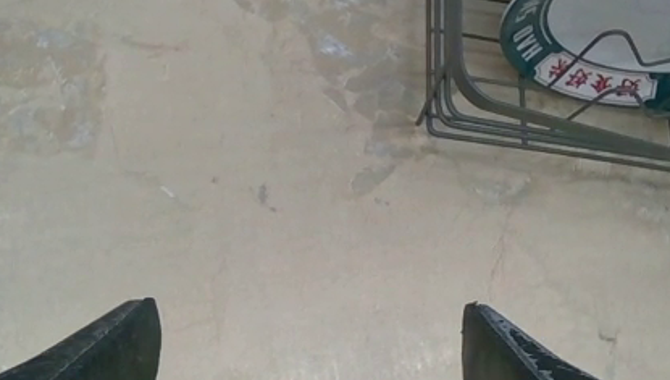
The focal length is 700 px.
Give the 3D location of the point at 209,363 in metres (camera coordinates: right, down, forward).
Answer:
(-0.066, 0.091, 0.367)

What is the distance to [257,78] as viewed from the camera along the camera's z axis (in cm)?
42.3

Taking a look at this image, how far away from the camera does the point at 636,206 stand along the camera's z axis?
0.46 metres

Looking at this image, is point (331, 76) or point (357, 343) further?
point (331, 76)

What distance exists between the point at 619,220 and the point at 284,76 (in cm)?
23.6

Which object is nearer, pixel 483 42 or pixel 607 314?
pixel 607 314

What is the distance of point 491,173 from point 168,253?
0.20m

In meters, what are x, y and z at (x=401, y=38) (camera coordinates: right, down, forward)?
(0.043, -0.099, 0.455)

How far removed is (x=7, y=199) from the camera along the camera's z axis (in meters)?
0.37

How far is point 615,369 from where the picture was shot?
421 millimetres

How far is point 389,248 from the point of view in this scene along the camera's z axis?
41.0cm

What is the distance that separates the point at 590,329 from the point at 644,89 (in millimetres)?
159

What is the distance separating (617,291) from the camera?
1.435ft

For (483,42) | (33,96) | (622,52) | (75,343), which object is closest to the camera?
(75,343)

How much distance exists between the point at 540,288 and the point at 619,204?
0.09 metres

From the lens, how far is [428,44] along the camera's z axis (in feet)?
1.47

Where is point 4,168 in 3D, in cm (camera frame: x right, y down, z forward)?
(-17.6, -1.1, 37.2)

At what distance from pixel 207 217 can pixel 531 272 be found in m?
0.20

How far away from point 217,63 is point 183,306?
146 millimetres

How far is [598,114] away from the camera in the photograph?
474 millimetres

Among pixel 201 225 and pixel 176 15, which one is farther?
pixel 176 15

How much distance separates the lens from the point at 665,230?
0.46 m

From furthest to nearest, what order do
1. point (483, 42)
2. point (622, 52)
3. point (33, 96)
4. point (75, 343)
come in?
point (483, 42), point (622, 52), point (33, 96), point (75, 343)
